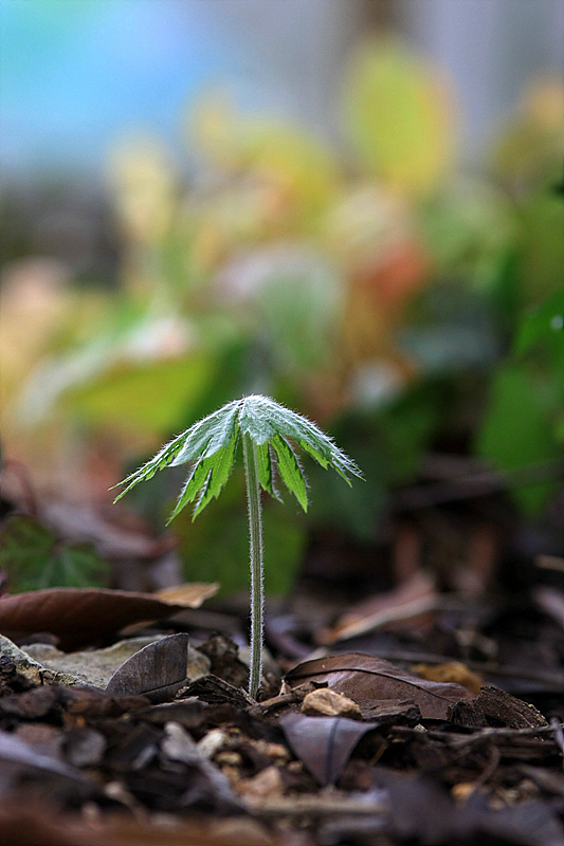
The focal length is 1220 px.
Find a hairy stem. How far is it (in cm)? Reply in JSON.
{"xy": [255, 563], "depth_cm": 34.0}
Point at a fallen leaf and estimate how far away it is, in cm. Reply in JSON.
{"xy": [379, 682], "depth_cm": 35.9}
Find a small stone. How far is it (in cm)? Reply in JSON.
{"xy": [329, 704], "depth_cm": 33.1}
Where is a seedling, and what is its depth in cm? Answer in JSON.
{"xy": [259, 472], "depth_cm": 32.8}
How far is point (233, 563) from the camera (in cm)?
51.0
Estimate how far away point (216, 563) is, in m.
0.510
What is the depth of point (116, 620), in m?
0.394
